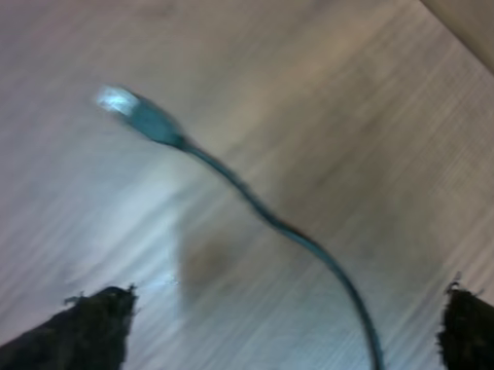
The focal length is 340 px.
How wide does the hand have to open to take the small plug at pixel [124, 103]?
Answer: 17 mm
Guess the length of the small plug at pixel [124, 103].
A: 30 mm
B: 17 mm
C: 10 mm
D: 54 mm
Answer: D
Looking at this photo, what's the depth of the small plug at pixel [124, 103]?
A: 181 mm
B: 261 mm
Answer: A
